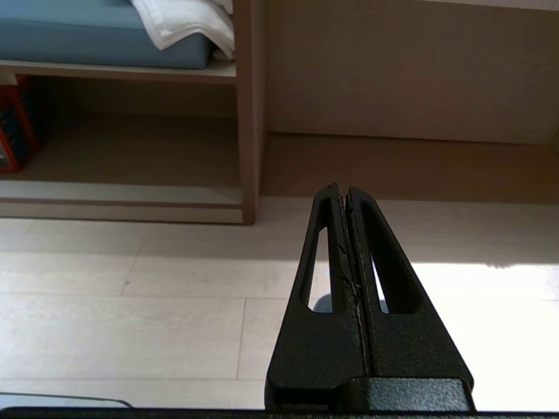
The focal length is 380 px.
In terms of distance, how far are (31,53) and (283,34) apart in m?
0.718

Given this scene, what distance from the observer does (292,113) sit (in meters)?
1.420

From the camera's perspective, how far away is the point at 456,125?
141.1 cm

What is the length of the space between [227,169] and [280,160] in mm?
240

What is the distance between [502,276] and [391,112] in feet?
2.395

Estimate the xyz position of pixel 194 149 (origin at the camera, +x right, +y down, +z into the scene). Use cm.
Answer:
(-26.8, -19.2, 122.4)

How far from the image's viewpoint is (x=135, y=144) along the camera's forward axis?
4.068 ft

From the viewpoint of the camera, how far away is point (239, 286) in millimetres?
920

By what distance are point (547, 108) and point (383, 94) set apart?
64.6 cm

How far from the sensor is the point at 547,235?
3.439ft

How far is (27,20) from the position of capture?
788 mm

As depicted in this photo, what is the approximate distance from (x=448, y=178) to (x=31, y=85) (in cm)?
134.3

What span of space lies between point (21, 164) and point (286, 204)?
0.764 meters

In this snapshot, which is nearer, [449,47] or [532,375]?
[532,375]

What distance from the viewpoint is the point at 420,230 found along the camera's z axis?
1066 millimetres

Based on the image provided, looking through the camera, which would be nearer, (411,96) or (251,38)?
(251,38)

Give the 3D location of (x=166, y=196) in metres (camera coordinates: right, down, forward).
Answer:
(-0.305, -0.036, 1.054)

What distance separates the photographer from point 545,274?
3.088 feet

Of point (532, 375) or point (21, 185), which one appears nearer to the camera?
point (532, 375)

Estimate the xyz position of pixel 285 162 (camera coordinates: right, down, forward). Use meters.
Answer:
(0.021, -0.166, 1.316)

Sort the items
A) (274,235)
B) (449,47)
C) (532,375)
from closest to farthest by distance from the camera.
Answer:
(532,375) < (274,235) < (449,47)

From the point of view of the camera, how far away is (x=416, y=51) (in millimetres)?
1245

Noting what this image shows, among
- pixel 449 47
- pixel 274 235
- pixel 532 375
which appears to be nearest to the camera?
pixel 532 375
